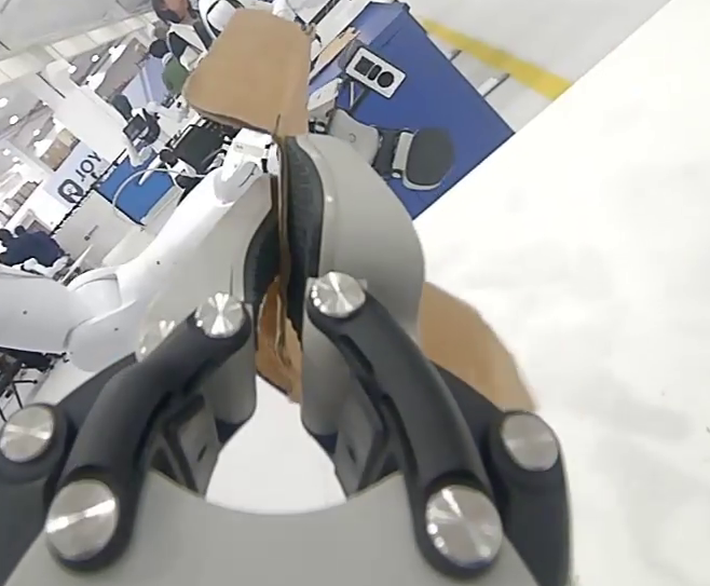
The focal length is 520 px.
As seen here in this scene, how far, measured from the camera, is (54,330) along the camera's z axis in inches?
22.48

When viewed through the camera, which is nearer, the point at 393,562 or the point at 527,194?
the point at 393,562

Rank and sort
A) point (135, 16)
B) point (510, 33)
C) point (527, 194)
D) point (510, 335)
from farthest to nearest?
point (135, 16) → point (510, 33) → point (527, 194) → point (510, 335)

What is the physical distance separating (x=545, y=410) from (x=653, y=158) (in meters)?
0.290

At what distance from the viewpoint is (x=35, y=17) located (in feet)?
17.923

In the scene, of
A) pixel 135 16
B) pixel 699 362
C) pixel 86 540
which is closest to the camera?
pixel 86 540

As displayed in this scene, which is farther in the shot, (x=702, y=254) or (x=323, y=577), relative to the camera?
(x=702, y=254)

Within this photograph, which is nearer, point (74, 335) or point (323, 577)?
point (323, 577)

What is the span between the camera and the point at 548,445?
0.261 ft

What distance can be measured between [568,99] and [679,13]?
164 millimetres

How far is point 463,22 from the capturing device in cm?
338.8

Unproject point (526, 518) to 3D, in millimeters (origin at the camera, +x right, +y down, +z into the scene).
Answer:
(20, 26, 73)

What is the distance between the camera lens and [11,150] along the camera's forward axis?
18.041 feet

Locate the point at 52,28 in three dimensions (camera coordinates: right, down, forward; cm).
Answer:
(-380.5, -332.1, 561.1)

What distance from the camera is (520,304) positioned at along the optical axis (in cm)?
57.9

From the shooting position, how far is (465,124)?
1.408 metres

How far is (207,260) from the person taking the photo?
100 mm

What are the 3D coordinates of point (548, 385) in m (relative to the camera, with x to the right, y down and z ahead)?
(0.168, 0.075, 0.506)

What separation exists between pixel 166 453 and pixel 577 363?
1.556 feet

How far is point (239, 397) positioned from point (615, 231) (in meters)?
0.545

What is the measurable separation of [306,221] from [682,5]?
2.618 ft

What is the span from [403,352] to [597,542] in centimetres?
39.3

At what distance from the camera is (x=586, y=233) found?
576 mm
